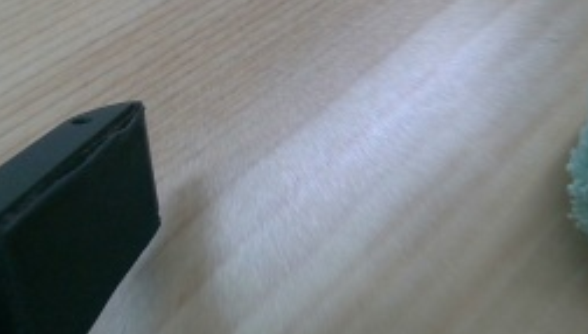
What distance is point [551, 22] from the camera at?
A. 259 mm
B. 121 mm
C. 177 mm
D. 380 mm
B
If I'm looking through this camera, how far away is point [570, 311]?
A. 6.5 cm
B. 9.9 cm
B
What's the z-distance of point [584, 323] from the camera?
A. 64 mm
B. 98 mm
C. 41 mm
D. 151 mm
B
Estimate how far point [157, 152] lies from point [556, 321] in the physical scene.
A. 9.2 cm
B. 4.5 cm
A
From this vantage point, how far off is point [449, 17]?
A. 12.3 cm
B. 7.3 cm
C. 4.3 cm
A
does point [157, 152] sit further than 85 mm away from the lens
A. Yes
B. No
A
